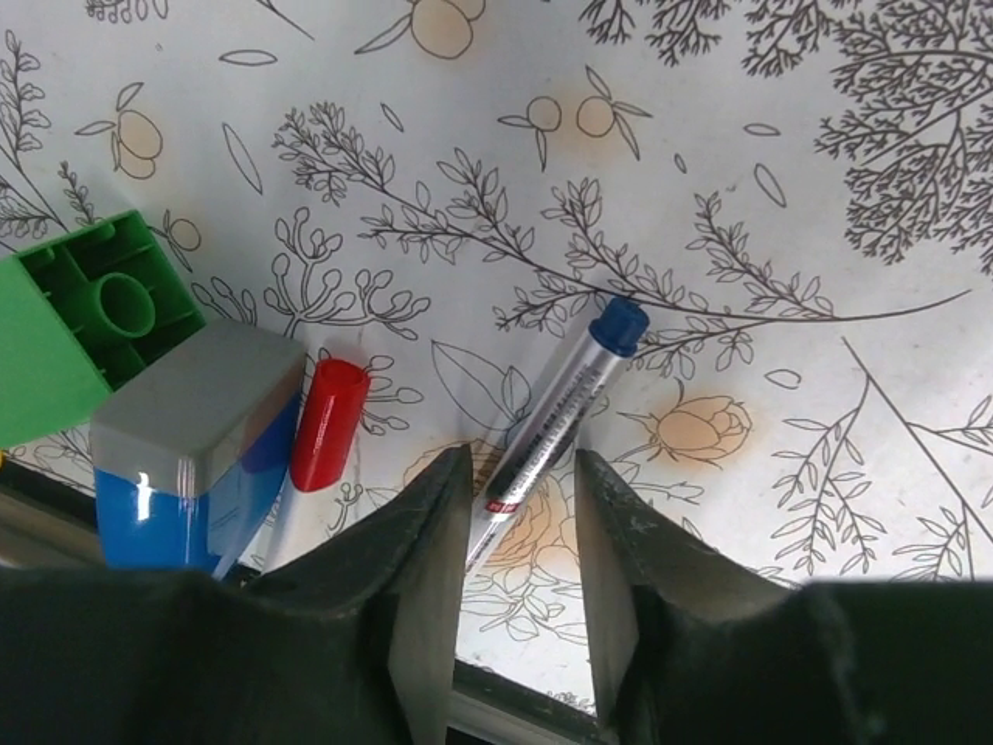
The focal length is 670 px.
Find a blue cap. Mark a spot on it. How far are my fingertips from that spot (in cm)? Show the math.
Where the fingertips would meet: at (520, 464), depth: about 14.9 cm
Blue cap: at (616, 329), depth: about 13.0 cm
Ahead = object depth - fingertip depth = 13.0 - 14.9 = -1.9 cm
Right of the fingertips: about 1.9 cm
Down from the fingertips: about -2.8 cm
Straight-line distance = sqrt(ahead^2 + right^2 + down^2) = sqrt((-1.9)^2 + 1.9^2 + (-2.8)^2) = 3.9 cm
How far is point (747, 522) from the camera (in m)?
0.152
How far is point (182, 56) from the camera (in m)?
0.122
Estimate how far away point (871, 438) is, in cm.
13.7
